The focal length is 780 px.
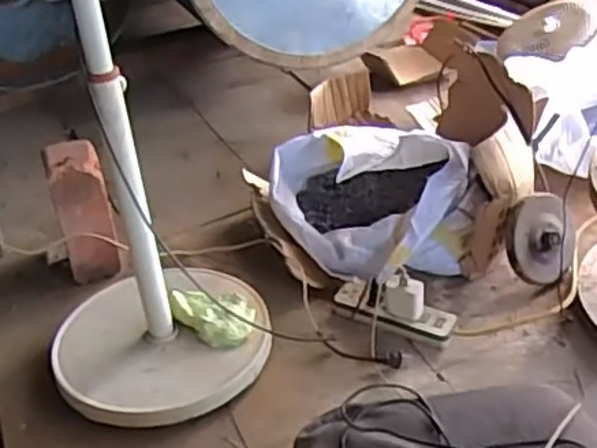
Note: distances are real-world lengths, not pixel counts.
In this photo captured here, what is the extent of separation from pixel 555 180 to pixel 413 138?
1.112 feet

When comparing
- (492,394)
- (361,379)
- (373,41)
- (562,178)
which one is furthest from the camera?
(373,41)

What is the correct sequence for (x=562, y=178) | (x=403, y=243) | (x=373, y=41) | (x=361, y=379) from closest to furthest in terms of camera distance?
(x=361, y=379)
(x=403, y=243)
(x=562, y=178)
(x=373, y=41)

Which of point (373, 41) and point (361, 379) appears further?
point (373, 41)

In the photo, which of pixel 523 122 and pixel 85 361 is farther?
pixel 523 122

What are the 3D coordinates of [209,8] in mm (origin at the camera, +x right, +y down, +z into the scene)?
(-193, -467, 1696)

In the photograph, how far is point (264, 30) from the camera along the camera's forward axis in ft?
5.756

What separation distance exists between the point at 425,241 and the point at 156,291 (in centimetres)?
43.9

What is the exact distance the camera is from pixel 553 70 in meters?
1.546

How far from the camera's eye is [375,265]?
1283mm

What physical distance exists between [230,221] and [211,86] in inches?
26.20

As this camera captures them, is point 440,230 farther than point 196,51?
No

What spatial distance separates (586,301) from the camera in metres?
1.196

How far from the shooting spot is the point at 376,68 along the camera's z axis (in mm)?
1883

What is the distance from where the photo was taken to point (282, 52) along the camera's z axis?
1.808 metres

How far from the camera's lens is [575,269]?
127.0 cm

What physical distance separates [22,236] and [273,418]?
0.715 metres

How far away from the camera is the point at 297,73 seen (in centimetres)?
190.2

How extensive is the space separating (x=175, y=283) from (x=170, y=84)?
0.886 meters

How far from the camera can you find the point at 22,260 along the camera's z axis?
1340 mm

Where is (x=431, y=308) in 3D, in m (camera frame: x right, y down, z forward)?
(0.210, 0.133, 1.224)

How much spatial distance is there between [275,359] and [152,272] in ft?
0.725

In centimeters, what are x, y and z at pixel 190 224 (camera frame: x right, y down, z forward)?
(-20.7, 0.1, 150.3)
